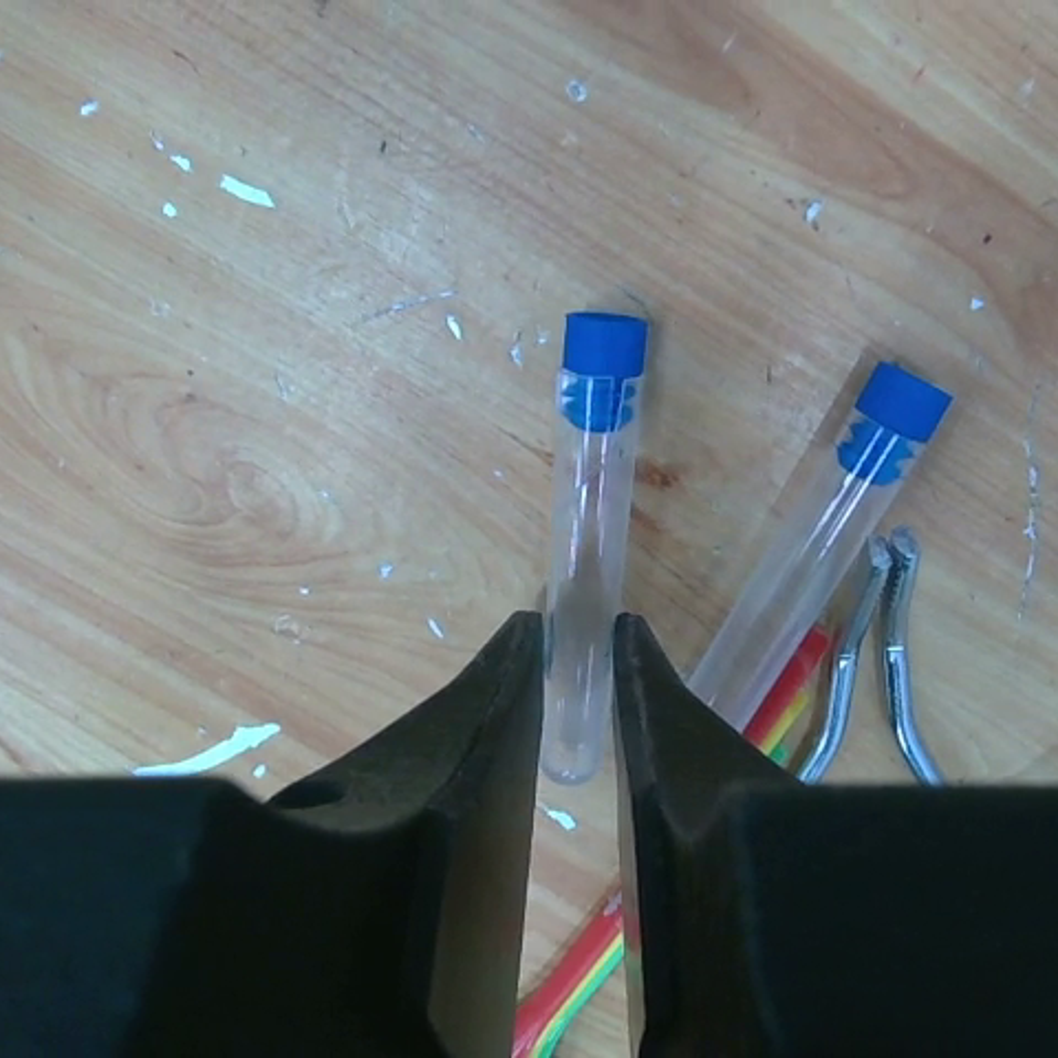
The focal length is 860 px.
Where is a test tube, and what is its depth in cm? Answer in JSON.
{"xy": [605, 347], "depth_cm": 13.0}
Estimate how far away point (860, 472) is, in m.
0.135
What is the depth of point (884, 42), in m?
0.122
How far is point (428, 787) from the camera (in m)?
0.076
